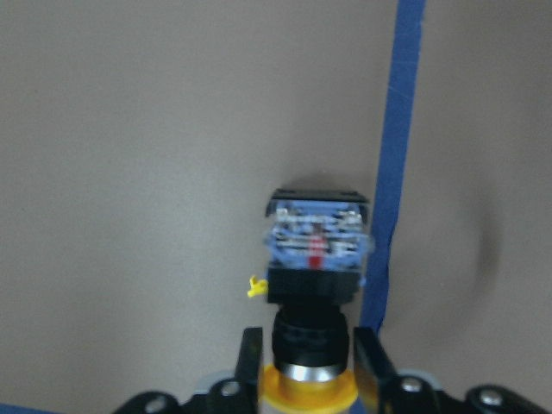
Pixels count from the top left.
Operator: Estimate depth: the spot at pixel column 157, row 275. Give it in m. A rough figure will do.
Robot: 0.17 m
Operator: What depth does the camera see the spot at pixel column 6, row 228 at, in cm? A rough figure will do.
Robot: 18 cm
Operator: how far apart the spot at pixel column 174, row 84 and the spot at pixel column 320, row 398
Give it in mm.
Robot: 129 mm
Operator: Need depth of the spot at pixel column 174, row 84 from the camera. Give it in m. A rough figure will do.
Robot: 0.16 m
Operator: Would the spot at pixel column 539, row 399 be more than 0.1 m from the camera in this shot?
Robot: yes
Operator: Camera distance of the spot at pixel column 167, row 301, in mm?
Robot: 176 mm
